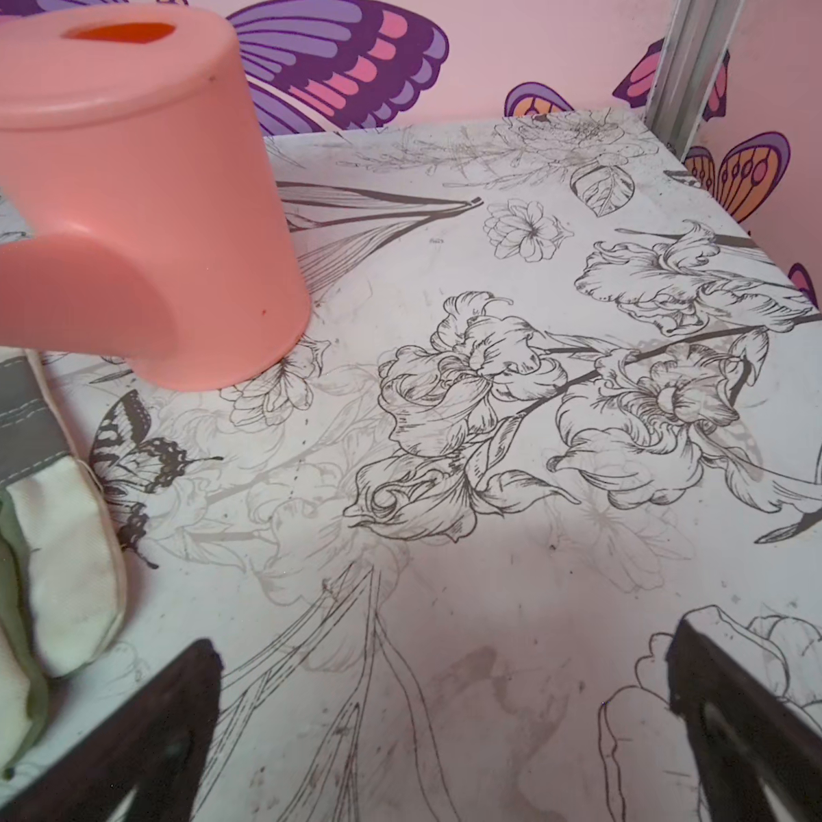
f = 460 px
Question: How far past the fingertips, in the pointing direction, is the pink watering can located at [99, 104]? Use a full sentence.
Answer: Only counting the approach direction, the pink watering can located at [99, 104] is forward of the fingertip plane by 9.1 centimetres.

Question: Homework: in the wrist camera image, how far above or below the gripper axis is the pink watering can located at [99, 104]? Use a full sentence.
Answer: In the wrist view, the vertical jog that puts the tool tip in line with the pink watering can located at [99, 104] is 9.9 centimetres up.

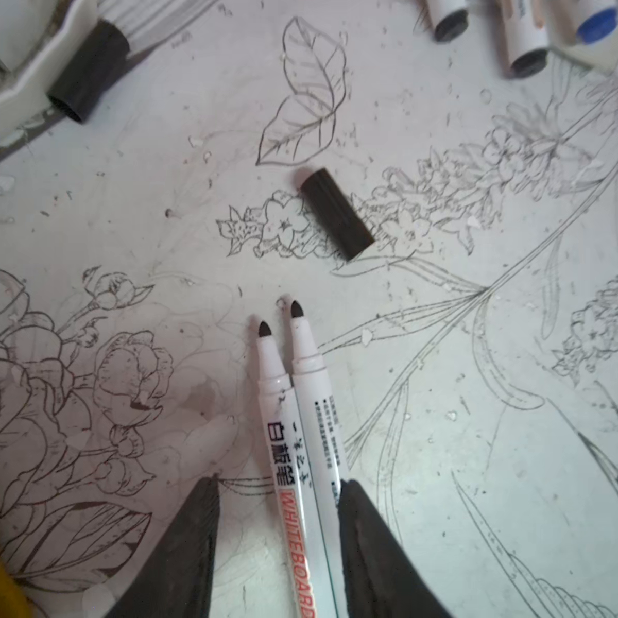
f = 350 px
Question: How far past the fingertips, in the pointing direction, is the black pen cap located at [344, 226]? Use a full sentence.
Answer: Only counting the approach direction, the black pen cap located at [344, 226] is forward of the fingertip plane by 7.1 centimetres.

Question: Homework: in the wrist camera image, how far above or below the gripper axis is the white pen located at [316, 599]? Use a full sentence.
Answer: In the wrist view, the vertical jog that puts the tool tip in line with the white pen located at [316, 599] is 4.7 centimetres down.

